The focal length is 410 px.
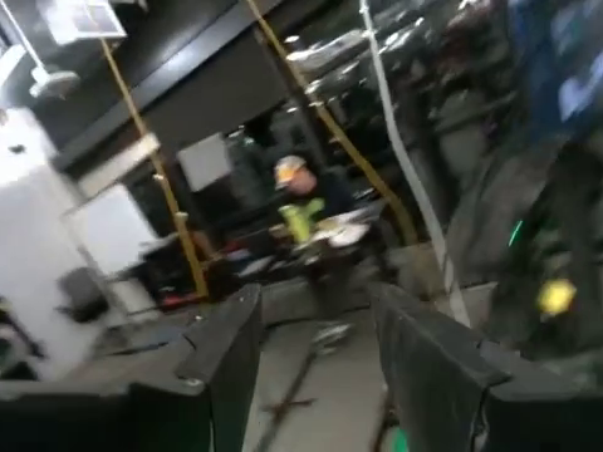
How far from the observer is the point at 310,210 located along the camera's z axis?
2.782 m

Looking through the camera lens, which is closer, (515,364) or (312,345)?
(515,364)

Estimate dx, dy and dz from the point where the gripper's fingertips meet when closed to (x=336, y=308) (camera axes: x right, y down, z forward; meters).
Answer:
(0.230, 0.549, 2.707)

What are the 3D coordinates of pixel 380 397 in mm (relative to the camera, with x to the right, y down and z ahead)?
(401, 882, 2092)

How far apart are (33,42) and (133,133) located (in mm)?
1440

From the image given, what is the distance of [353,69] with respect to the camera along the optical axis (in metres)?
3.305

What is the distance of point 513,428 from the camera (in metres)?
0.052

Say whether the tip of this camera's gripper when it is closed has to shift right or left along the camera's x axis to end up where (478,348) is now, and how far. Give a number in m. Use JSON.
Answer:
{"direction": "right", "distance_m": 0.025}

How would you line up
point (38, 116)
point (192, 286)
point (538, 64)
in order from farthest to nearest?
1. point (38, 116)
2. point (192, 286)
3. point (538, 64)

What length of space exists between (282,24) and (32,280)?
3859 mm

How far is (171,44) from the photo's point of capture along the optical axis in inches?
139.52

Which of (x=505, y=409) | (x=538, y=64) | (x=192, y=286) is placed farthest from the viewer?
(x=192, y=286)

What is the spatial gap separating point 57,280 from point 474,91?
187.33 inches

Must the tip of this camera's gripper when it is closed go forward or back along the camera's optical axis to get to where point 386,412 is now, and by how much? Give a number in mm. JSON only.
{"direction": "forward", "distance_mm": 1876}

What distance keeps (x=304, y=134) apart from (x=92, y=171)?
2649 millimetres

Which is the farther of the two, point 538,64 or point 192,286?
point 192,286

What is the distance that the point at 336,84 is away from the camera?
11.107ft

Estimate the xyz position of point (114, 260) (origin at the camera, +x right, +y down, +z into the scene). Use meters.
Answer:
(-2.118, 0.392, 4.491)

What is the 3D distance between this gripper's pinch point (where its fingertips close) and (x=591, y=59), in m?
1.061

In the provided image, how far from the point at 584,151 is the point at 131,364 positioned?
14.052 ft

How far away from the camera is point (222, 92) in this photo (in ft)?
11.720

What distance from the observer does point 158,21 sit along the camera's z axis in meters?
3.506

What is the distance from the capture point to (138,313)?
489.9 cm

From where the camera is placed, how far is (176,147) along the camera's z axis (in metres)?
3.956

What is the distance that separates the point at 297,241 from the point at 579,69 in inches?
72.50

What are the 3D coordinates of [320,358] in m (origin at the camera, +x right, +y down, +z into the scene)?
(0.125, 0.873, 2.673)
